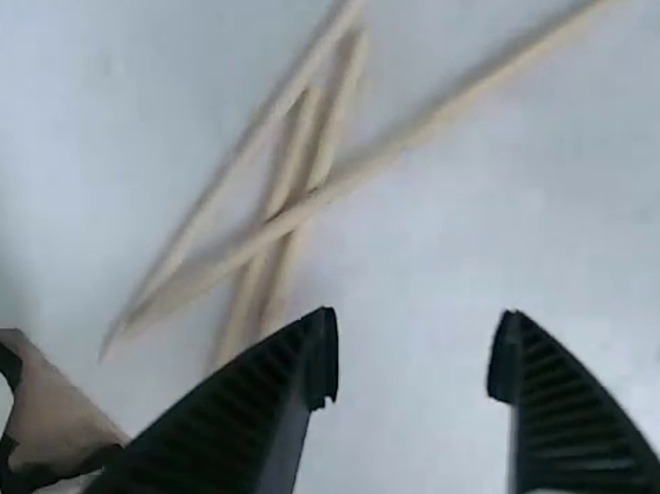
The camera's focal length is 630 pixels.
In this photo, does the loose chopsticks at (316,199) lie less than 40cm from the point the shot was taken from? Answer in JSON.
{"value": true}

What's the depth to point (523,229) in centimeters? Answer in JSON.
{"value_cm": 18.6}

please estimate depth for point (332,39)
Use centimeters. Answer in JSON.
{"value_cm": 19.1}

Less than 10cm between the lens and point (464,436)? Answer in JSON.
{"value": false}

